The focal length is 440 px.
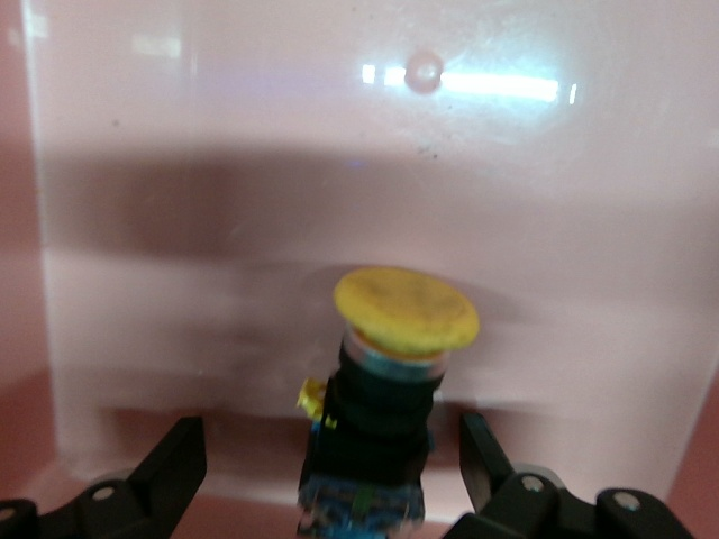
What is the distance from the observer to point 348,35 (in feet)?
0.382

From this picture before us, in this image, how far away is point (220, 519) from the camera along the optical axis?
151mm

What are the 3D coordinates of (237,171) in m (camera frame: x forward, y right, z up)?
(0.127, -0.036, 0.029)

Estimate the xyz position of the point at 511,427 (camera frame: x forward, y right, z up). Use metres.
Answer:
(0.147, 0.051, -0.053)

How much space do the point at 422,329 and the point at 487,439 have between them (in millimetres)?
55

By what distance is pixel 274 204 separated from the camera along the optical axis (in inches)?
5.08

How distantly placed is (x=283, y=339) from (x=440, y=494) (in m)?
0.081

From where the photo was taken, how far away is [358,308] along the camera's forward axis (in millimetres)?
108

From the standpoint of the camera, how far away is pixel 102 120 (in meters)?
0.123

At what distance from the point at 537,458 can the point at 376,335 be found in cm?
8.9

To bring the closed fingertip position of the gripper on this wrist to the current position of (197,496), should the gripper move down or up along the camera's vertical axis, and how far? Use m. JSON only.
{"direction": "down", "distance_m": 0.022}

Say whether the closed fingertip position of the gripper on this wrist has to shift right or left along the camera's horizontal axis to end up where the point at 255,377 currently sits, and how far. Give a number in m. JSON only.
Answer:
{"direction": "left", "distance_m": 0.025}

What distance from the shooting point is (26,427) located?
13.9 centimetres

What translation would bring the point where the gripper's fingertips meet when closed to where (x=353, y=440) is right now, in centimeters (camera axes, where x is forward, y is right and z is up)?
(-4.5, 0.8, 1.3)

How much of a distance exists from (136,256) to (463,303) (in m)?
0.099

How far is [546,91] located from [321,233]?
0.244 feet

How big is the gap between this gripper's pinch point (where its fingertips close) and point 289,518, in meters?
0.034

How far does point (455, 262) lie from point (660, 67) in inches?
2.98

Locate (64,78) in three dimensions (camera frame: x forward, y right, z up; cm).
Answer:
(12.1, -8.3, 5.4)

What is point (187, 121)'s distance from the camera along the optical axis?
123mm

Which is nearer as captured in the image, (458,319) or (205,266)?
(458,319)

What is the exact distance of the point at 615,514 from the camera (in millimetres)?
94

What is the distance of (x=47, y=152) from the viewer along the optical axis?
0.414 feet
